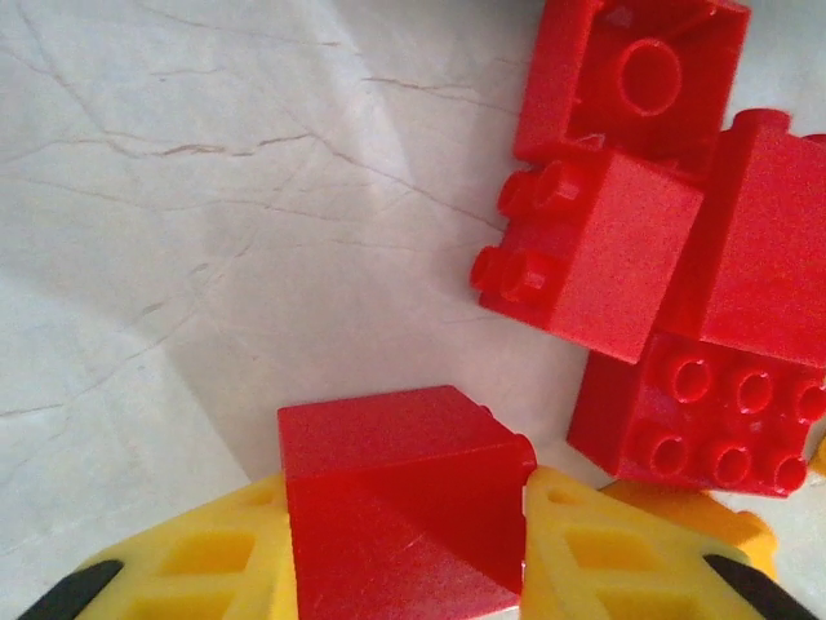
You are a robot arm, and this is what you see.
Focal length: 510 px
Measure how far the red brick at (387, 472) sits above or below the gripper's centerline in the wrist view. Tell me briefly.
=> Shift 16 mm up to line up.
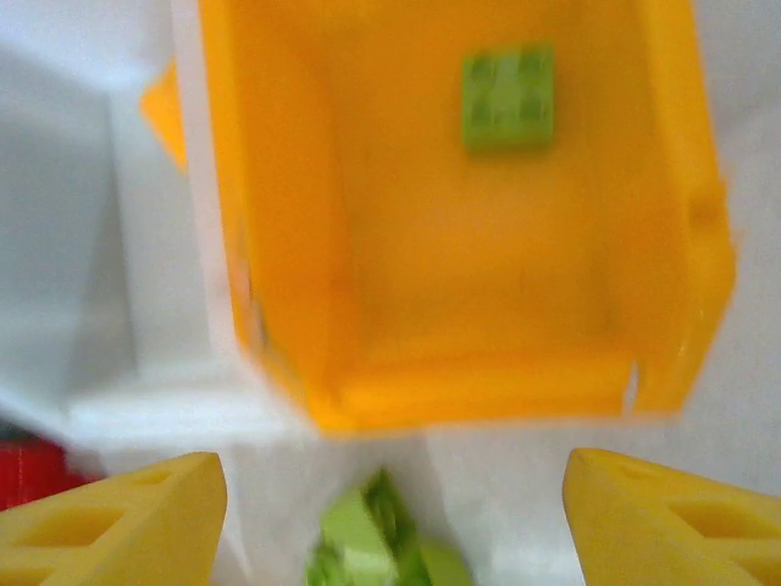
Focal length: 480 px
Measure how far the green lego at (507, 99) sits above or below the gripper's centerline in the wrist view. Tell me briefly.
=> Shift 60 mm up to line up.
